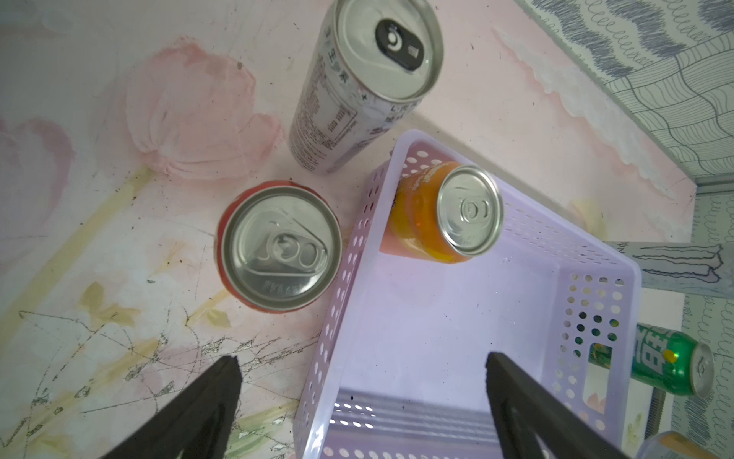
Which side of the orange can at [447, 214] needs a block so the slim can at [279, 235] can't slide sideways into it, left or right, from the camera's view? Left
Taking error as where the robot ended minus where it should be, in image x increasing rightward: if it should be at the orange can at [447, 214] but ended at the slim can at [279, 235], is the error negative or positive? Negative
